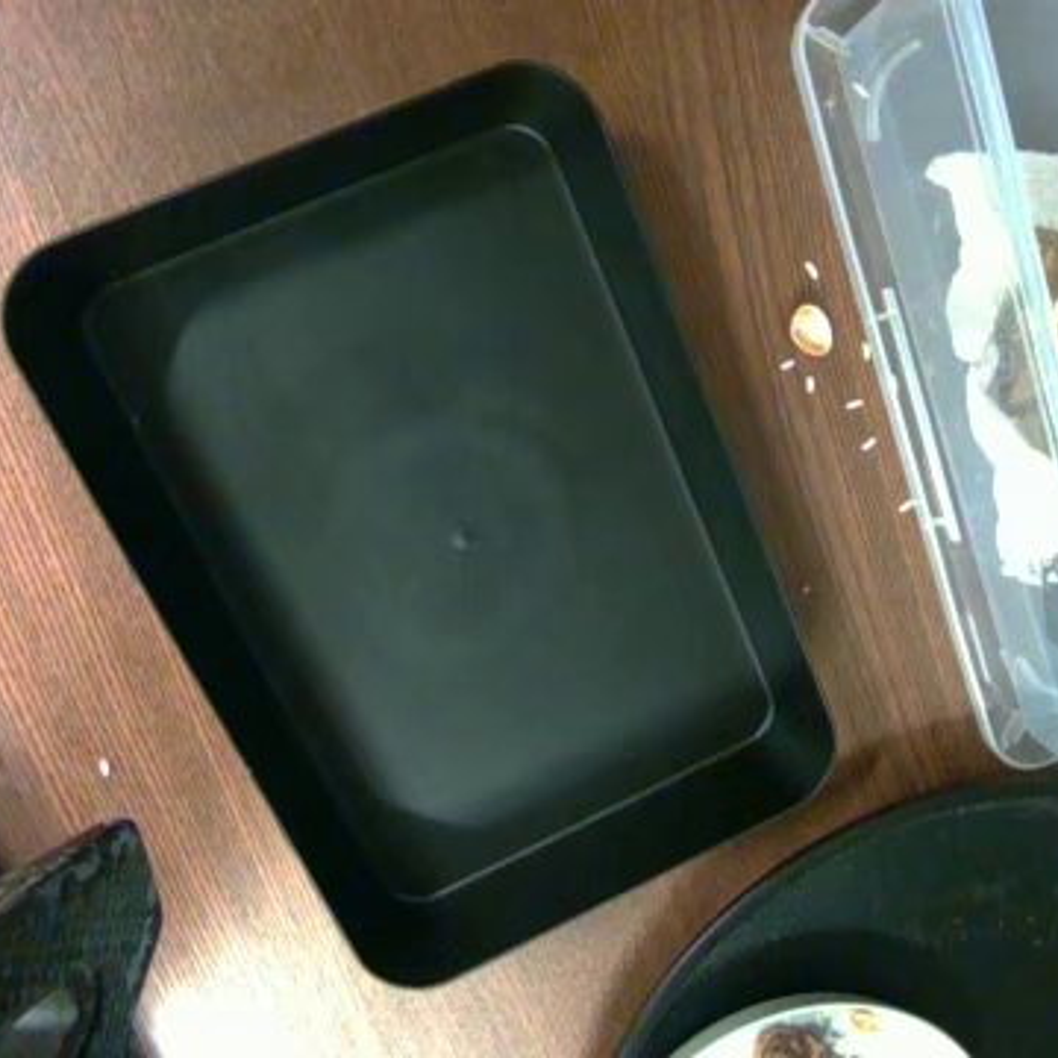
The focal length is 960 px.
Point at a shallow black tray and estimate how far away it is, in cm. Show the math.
Location: (351, 354)
Edge pixels: (274, 156), (575, 909)
Span in the image = √((575 - 274)² + (909 - 156)²) = 811 px
Real span ≈ 28.2 cm
Distance = focal length · real span / span in the image = 960 · 28.2 / 811 = 33.4 cm
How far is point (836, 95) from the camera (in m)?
0.344
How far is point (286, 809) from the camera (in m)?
0.339
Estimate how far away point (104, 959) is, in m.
0.085
